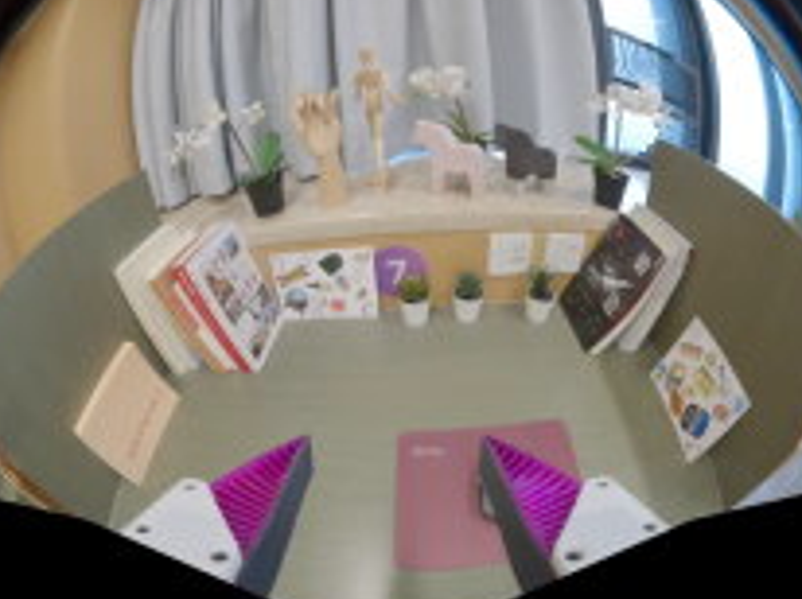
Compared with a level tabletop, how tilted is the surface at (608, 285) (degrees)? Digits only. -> 63
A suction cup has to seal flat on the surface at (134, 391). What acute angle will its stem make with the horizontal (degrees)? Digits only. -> 10
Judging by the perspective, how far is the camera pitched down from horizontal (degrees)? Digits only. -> 36
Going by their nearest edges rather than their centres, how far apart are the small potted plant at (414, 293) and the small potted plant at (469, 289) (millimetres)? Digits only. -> 43
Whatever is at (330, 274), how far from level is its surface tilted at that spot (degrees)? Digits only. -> 79
